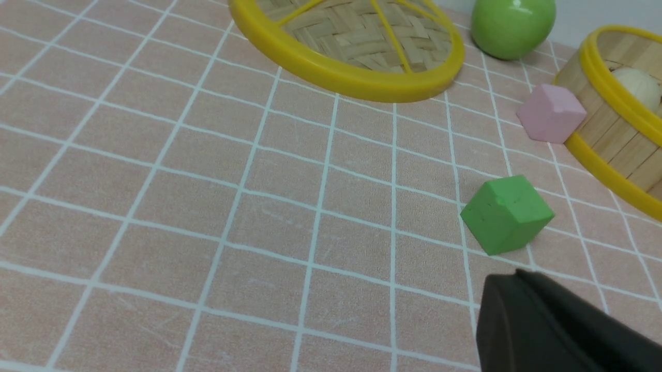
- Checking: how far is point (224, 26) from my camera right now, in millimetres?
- 358 millimeters
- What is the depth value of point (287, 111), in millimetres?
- 317 millimeters
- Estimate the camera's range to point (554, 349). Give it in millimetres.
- 87 millimeters
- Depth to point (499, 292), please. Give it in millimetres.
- 105 millimeters
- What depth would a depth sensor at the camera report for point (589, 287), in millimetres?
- 299 millimeters
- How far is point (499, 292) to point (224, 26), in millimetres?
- 318 millimeters
